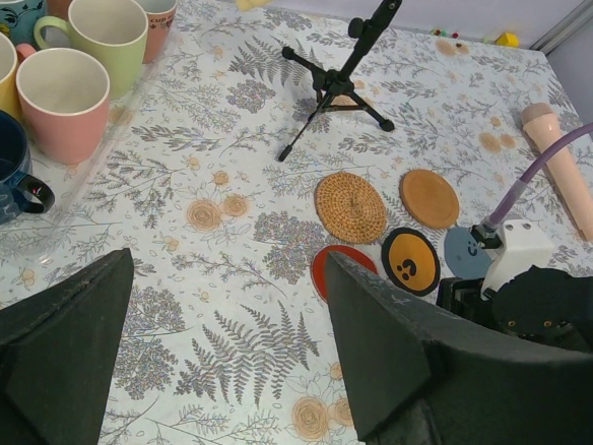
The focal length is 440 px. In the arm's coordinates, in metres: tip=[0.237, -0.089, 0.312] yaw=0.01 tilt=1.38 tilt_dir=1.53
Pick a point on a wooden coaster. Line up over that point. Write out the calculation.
Wooden coaster: pixel (349, 205)
Spot straight below the gripper: (144, 375)
Gap right in the image ≈ 0.238 m
Gap up in the image ≈ 0.212 m
Image right, in the arm's axes = (cos(yaw), sin(yaw)) = (cos(0.01), sin(0.01)) = (1.000, 0.010)
Image up, in the arm's axes = (-sin(yaw), cos(yaw)) = (-0.010, 1.000)
Move = gap right × image right + gap up × image up = 0.238 × (1.000, 0.010) + 0.212 × (-0.010, 1.000) = (0.236, 0.214) m
Target = tip + move = (0.237, -0.089) + (0.236, 0.214) = (0.473, 0.125) m
Length of the move = √(0.236² + 0.214²) = 0.319 m
Lined up already (within 0.02 m)? 0.319 ≥ 0.02, so no
